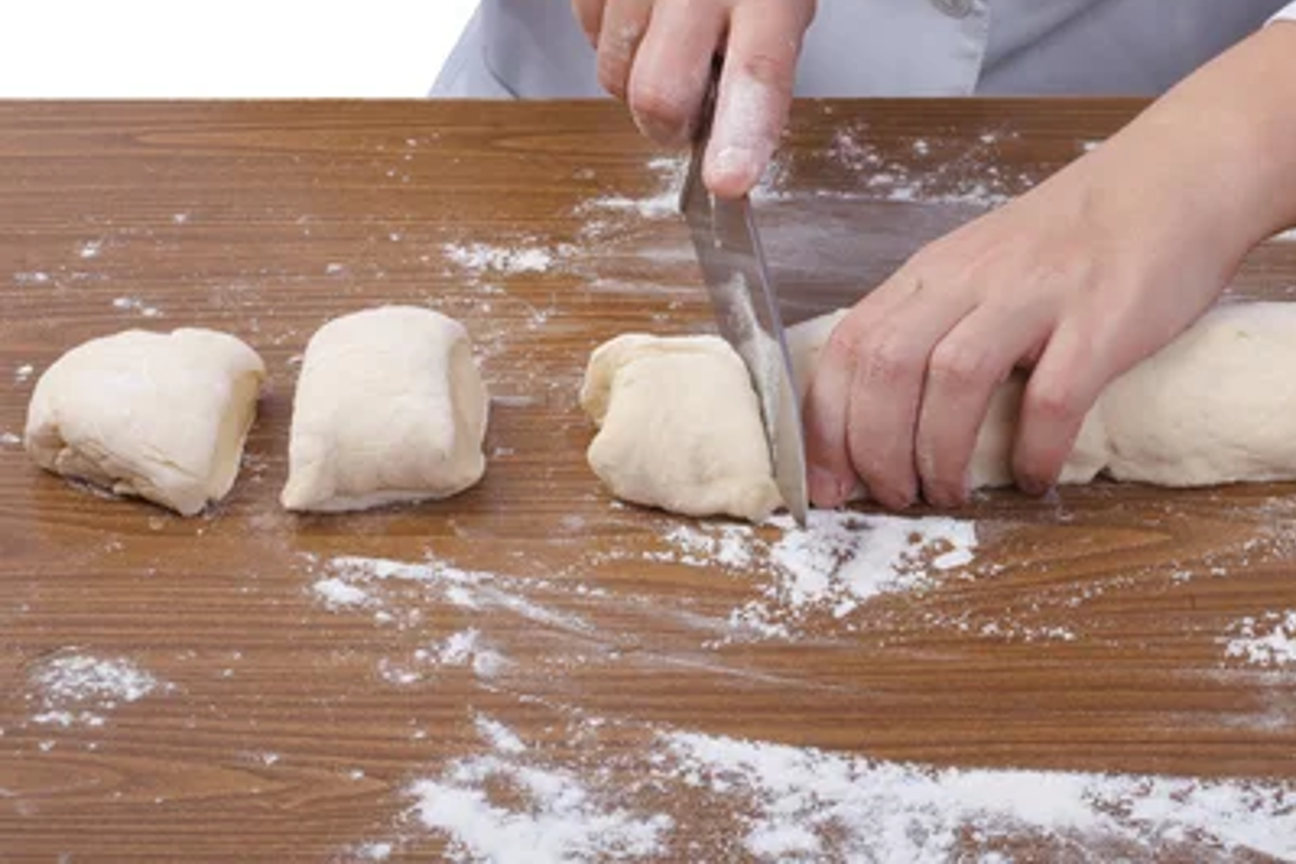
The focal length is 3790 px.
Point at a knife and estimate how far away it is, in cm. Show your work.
Location: (748, 306)
Edge pixels: (712, 63), (803, 524)
Apparent size = √((803 - 712)² + (524 - 63)²) = 470 px
True size ≈ 13.2 cm
Distance from the camera = focal length · true size / apparent size = 3790 · 13.2 / 470 = 106.4 cm
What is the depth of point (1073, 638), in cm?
98.8
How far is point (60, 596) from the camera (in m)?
1.00
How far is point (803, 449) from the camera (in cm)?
103.4
